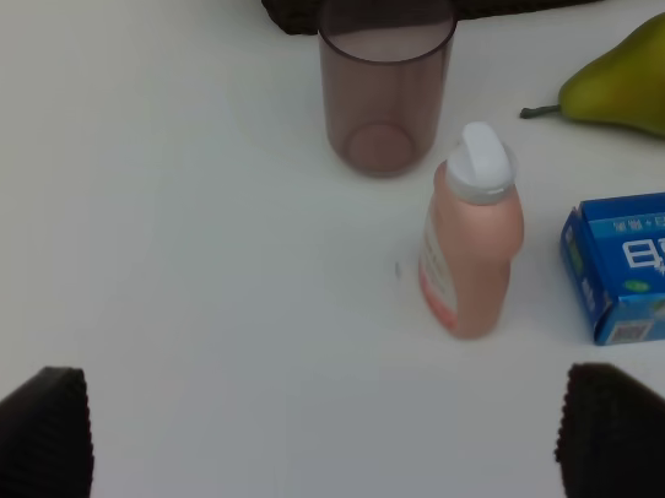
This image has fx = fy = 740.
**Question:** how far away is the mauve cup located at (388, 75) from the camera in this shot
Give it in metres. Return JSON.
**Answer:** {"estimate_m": 0.296}

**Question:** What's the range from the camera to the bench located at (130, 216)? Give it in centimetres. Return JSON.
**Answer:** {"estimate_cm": 35.1}

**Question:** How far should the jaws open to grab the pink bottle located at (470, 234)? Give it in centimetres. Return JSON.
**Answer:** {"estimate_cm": 3.7}

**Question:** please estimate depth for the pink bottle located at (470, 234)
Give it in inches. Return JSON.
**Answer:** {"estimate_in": 10.0}

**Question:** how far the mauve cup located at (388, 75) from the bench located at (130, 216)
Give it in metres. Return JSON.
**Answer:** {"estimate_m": 0.139}

